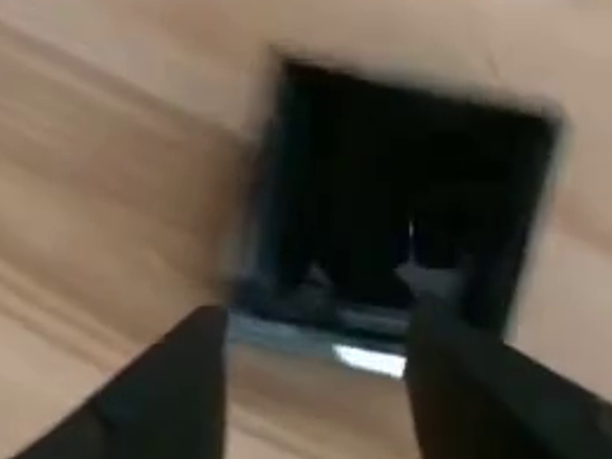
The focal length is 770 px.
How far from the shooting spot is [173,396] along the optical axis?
7.6cm

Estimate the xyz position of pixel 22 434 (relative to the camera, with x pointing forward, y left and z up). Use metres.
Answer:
(0.182, 0.069, -0.050)

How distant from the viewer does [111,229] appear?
0.17 meters

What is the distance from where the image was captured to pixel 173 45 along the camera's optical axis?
166 millimetres

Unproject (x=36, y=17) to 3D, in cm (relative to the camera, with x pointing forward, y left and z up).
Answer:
(16.3, 6.0, 4.7)

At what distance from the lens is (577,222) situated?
0.593 ft

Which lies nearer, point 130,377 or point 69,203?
point 130,377

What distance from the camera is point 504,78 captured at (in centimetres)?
17.3

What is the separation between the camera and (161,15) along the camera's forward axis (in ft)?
0.54

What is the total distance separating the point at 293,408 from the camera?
18.5cm

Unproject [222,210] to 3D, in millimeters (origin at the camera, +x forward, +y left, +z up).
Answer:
(174, 19, 4)

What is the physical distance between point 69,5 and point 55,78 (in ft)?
0.05

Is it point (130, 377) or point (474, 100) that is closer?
point (130, 377)

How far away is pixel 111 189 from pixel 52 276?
2.5cm

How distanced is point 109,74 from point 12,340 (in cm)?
6.7

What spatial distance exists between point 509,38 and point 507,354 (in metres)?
0.10

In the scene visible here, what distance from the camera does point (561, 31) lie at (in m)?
0.17

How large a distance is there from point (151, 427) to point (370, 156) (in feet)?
0.37

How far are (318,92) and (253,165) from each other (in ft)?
0.07

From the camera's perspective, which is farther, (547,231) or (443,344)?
(547,231)

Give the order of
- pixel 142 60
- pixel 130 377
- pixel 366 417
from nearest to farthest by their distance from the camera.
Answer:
pixel 130 377 → pixel 142 60 → pixel 366 417

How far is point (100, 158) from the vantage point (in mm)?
170

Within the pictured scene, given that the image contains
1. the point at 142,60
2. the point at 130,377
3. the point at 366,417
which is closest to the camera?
the point at 130,377
